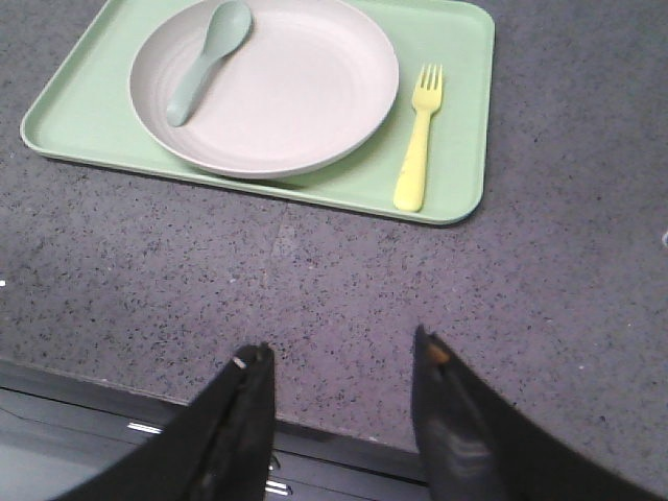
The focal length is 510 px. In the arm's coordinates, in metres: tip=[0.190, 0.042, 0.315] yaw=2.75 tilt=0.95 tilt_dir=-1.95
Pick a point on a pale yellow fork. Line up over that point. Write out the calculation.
Pale yellow fork: at (416, 139)
Spot straight below the gripper: below the image
Error right in the image ≈ 0.062 m
Error up in the image ≈ 0.261 m
Image right, in the arm's axes = (cos(yaw), sin(yaw)) = (cos(2.75), sin(2.75)) = (-0.924, 0.382)
Image up, in the arm's axes = (-sin(yaw), cos(yaw)) = (-0.382, -0.924)
Move = error right · image right + error up · image up = 0.062 · (-0.924, 0.382) + 0.261 · (-0.382, -0.924) = (-0.157, -0.217) m
New position = tip + move = (0.190, 0.042) + (-0.157, -0.217) = (0.033, -0.175) m
Distance to move = √((-0.157)² + (-0.217)²) = 0.268 m
Lined up before moving (within 0.02 m)? 0.268 ≥ 0.02, so no
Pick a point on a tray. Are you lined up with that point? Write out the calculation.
Tray: at (448, 63)
Spot straight below the gripper: below the image
Error right in the image ≈ 0.101 m
Error up in the image ≈ 0.362 m
Image right, in the arm's axes = (cos(yaw), sin(yaw)) = (cos(2.75), sin(2.75)) = (-0.924, 0.382)
Image up, in the arm's axes = (-sin(yaw), cos(yaw)) = (-0.382, -0.924)
Move = error right · image right + error up · image up = 0.101 · (-0.924, 0.382) + 0.362 · (-0.382, -0.924) = (-0.232, -0.296) m
New position = tip + move = (0.190, 0.042) + (-0.232, -0.296) = (-0.042, -0.254) m
Distance to move = √((-0.232)² + (-0.296)²) = 0.376 m
Lined up (within 0.02 m)? 0.376 ≥ 0.02, so no
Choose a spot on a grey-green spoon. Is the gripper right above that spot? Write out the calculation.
Grey-green spoon: at (204, 57)
Spot straight below the gripper: below the image
Error right in the image ≈ -0.122 m
Error up in the image ≈ 0.361 m
Image right, in the arm's axes = (cos(yaw), sin(yaw)) = (cos(2.75), sin(2.75)) = (-0.924, 0.382)
Image up, in the arm's axes = (-sin(yaw), cos(yaw)) = (-0.382, -0.924)
Move = error right · image right + error up · image up = -0.122 · (-0.924, 0.382) + 0.361 · (-0.382, -0.924) = (-0.025, -0.380) m
New position = tip + move = (0.190, 0.042) + (-0.025, -0.380) = (0.165, -0.338) m
Distance to move = √((-0.025)² + (-0.380)²) = 0.381 m
Lined up (within 0.02 m)? 0.381 ≥ 0.02, so no
